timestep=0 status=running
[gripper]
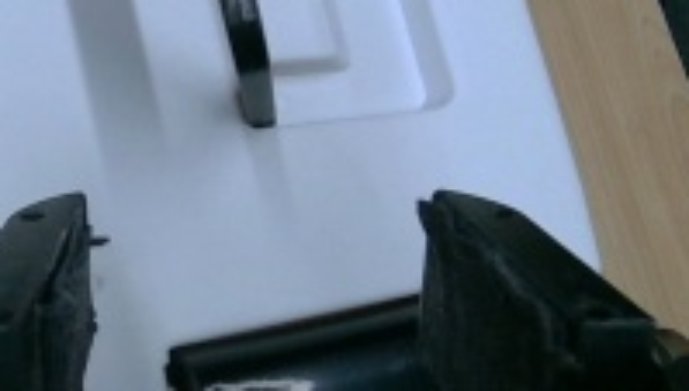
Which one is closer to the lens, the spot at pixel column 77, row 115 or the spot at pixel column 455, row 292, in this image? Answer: the spot at pixel column 455, row 292
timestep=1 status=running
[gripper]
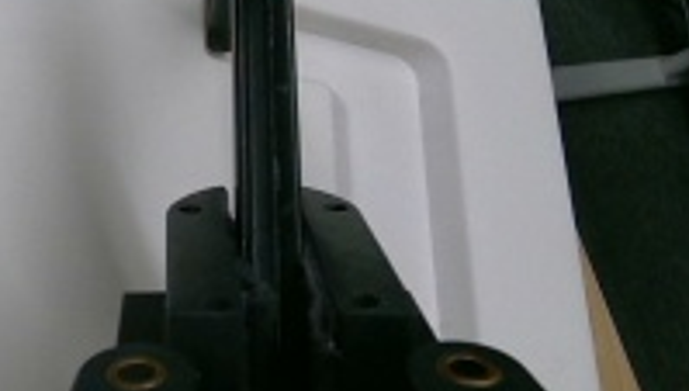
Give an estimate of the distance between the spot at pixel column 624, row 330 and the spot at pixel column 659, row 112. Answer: approx. 49.4 centimetres
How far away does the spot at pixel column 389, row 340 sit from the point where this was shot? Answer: approx. 7.7 centimetres
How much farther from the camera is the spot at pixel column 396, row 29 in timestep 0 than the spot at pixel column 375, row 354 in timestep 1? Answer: 12.4 centimetres
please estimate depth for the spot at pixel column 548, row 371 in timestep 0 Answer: approx. 7.7 centimetres
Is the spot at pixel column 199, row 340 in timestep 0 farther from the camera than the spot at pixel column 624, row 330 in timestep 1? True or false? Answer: false
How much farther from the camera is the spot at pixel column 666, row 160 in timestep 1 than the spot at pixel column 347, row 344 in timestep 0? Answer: 149.8 centimetres
